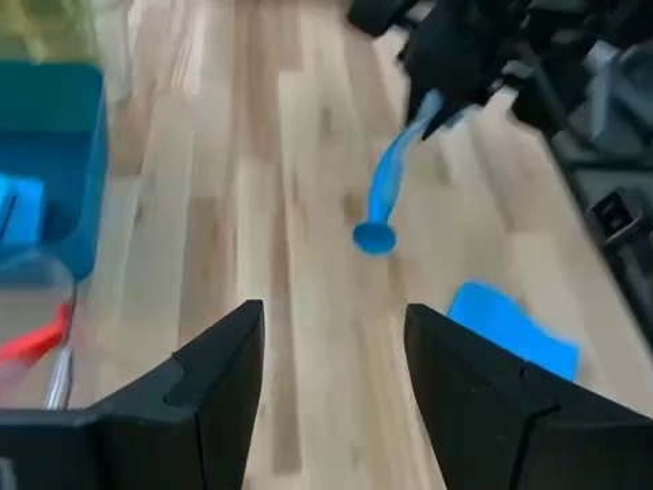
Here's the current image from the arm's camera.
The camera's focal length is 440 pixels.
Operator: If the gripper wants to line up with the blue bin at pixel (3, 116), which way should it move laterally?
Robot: Left
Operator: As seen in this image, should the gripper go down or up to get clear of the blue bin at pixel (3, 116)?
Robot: Down
